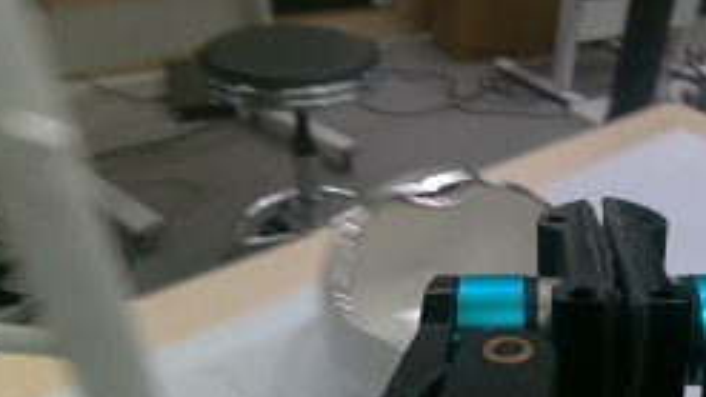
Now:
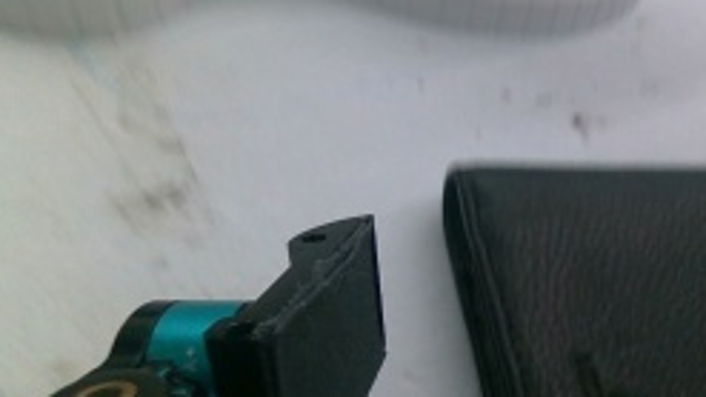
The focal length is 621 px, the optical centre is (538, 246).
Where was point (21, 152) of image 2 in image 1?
out of view
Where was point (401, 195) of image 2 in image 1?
out of view
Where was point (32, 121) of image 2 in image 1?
out of view
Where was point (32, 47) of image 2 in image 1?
out of view
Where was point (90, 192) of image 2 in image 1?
out of view
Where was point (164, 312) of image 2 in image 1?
on the gripper
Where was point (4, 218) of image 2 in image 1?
out of view
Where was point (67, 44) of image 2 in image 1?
out of view
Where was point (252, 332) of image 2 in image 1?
on the gripper
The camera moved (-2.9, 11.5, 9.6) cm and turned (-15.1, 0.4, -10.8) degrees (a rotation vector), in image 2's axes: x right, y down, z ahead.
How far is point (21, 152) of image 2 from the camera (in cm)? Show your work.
In image 1: out of view, so can't triangulate
Estimated depth ≈ 13.9 cm
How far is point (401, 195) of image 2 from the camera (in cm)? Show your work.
In image 1: out of view, so can't triangulate
Estimated depth ≈ 16.2 cm
